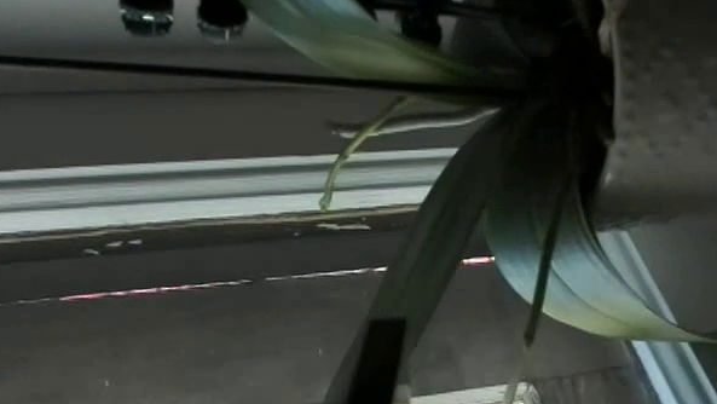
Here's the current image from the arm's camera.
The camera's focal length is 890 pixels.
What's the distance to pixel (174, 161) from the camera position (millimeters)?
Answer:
Approx. 329 mm.
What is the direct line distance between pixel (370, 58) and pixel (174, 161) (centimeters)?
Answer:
Approx. 11.6 cm.
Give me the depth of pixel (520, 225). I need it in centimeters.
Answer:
Approx. 24.7 cm.
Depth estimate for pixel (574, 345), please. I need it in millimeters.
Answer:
Approx. 317 mm.
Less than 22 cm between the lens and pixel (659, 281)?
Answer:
No.
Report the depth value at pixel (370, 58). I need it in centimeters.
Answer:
Approx. 23.8 cm.
